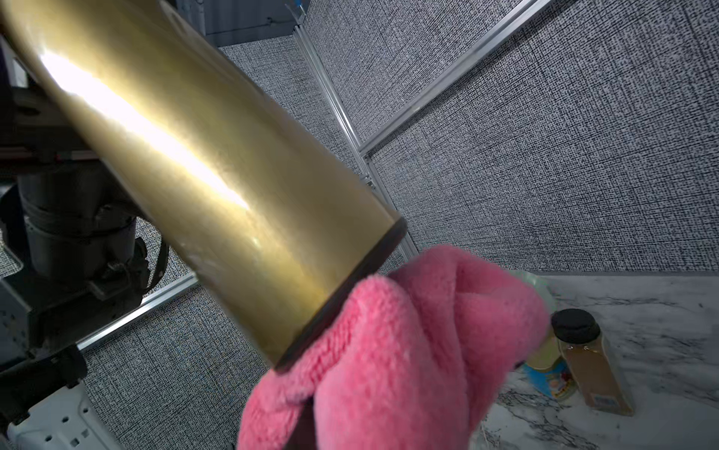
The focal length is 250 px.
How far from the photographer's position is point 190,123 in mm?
78

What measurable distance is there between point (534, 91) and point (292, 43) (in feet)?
2.445

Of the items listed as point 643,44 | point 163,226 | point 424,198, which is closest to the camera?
point 163,226

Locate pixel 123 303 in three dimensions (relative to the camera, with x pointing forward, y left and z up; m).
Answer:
(0.222, 0.201, -0.071)

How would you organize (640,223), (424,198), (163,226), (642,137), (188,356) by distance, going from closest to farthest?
(163,226)
(642,137)
(640,223)
(188,356)
(424,198)

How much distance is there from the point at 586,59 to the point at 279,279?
57.1cm

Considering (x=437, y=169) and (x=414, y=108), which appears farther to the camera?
(x=437, y=169)

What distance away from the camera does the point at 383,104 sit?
0.758 m

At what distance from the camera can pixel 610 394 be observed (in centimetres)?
29.1

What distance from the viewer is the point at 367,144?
2.777 feet

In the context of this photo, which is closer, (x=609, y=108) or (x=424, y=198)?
(x=609, y=108)

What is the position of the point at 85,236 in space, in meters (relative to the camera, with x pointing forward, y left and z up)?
(0.157, 0.166, -0.011)

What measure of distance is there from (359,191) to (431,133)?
66.5 cm

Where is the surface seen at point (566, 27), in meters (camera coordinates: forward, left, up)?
(0.397, -0.344, 0.282)

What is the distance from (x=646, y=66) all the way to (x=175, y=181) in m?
0.580

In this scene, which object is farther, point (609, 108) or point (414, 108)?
point (414, 108)

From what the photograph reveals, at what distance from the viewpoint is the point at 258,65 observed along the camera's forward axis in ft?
2.611

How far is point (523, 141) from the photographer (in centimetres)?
51.6

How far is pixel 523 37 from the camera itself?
1.452 feet

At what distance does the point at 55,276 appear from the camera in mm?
166

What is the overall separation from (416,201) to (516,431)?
0.584 metres

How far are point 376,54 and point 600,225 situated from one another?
635 millimetres

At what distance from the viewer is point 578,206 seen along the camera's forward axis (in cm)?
48.8
